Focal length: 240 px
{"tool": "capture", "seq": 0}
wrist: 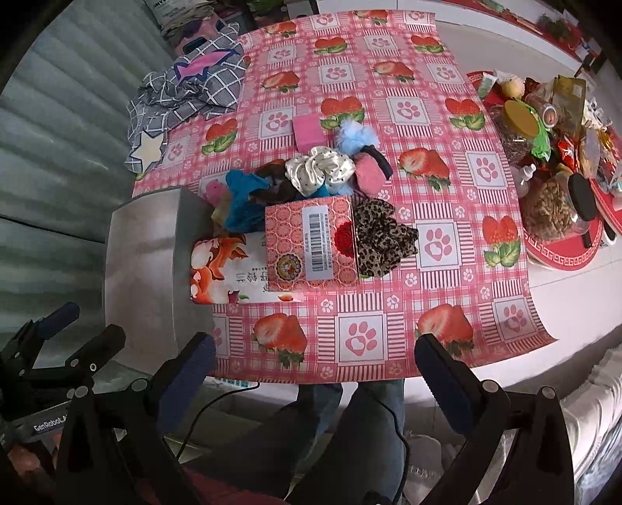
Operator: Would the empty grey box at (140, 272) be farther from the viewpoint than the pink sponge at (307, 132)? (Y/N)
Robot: N
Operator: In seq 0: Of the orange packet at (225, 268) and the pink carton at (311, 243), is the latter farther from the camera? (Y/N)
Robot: N
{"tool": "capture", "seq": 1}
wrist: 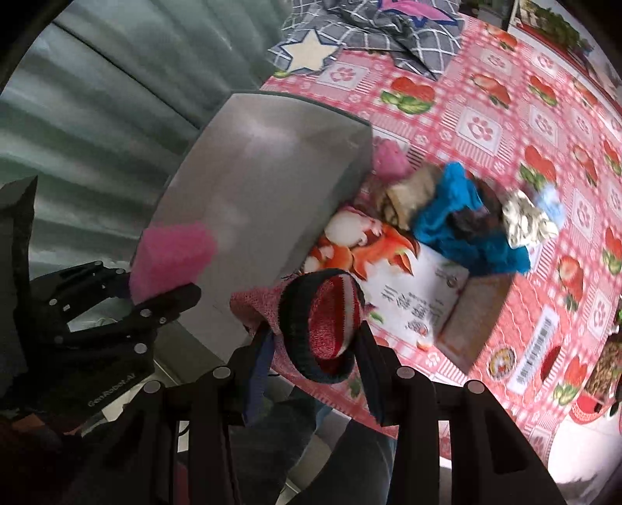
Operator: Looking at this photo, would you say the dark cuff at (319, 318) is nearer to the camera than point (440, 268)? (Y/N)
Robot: Y
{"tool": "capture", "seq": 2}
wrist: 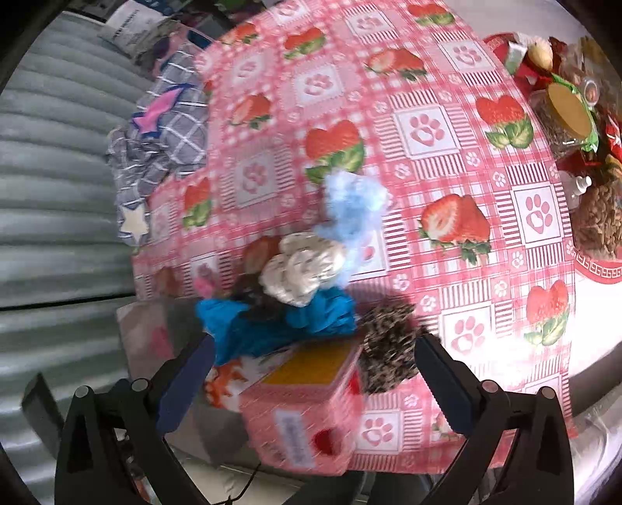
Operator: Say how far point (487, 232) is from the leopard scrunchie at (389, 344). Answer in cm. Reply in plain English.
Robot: My estimate is 17.2 centimeters.
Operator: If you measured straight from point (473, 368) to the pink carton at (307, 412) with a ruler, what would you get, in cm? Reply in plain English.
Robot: ~22.2 centimeters
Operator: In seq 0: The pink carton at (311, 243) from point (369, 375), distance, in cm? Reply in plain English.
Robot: Roughly 20.3 centimeters.
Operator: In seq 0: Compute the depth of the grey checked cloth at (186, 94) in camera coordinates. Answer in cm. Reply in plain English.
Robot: That's 37.8 centimeters.
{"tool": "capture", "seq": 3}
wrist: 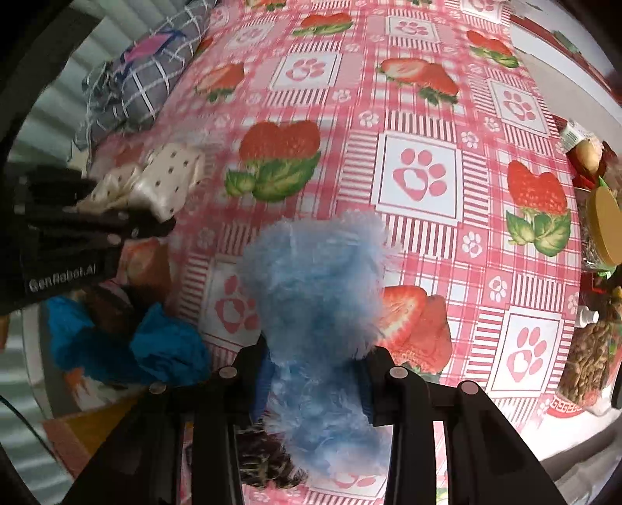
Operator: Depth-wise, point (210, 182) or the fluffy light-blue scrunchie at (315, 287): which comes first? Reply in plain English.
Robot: Should be the fluffy light-blue scrunchie at (315, 287).
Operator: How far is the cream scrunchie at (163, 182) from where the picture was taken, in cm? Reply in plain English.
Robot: That's 13.9 centimeters.
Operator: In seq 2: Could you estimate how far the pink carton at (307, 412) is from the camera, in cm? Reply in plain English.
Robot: 14.2 centimeters from the camera.
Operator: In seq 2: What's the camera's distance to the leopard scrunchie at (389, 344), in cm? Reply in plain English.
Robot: Close to 23.5 centimeters.
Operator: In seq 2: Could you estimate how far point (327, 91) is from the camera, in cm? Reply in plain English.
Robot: It's about 27.9 centimeters away.
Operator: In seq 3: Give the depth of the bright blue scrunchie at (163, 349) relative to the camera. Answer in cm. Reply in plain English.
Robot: Roughly 15.4 centimeters.
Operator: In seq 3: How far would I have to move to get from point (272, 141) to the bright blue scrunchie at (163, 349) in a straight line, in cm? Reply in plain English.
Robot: About 20.7 centimeters.
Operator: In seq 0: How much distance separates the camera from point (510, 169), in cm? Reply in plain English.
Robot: About 29.2 centimeters from the camera.
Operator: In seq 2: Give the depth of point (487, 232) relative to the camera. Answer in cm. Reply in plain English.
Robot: Depth: 22.3 centimeters.
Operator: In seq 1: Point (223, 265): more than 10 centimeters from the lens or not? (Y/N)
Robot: Y
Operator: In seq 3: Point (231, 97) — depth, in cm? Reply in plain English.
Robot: Looks like 22.3 centimeters.
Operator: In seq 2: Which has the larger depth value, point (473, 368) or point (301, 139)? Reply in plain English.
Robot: I think point (301, 139).
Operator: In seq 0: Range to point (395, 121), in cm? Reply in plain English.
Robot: Roughly 34.8 centimeters from the viewpoint.
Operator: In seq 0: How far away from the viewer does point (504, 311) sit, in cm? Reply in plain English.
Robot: Close to 27.8 centimeters.
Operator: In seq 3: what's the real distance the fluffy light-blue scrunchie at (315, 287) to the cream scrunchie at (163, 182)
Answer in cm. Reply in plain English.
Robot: Approximately 13.3 centimeters.
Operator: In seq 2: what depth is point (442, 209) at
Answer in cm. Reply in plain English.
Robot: I'd say 24.2 centimeters.
